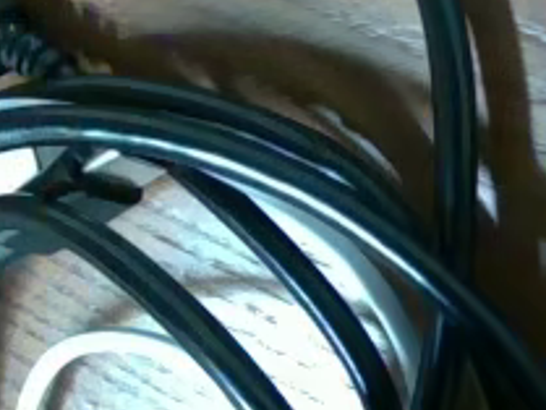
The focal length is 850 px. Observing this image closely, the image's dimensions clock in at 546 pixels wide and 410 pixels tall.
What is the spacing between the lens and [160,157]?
0.099 metres

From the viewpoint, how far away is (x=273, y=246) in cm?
10.0

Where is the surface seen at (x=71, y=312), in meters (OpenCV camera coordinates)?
(-0.029, 0.016, 0.127)

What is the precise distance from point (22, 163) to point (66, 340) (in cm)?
2.9

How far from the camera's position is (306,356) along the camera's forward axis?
0.108 m

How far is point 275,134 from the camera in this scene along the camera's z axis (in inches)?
3.81

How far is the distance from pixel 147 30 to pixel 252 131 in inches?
0.92

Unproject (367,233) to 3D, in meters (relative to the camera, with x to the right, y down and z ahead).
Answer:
(0.010, 0.003, 0.091)

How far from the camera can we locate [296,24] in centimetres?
10.0

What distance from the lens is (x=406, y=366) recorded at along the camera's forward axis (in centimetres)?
9.8

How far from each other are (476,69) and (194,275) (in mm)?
46

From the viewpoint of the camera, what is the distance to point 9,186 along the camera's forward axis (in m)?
0.116

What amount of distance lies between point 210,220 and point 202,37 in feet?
0.076

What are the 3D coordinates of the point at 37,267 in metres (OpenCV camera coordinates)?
(-0.034, 0.009, 0.128)

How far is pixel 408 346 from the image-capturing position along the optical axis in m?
0.098

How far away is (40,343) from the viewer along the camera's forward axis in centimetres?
13.1

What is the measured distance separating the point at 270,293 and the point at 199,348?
16mm

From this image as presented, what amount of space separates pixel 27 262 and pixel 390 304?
59 mm
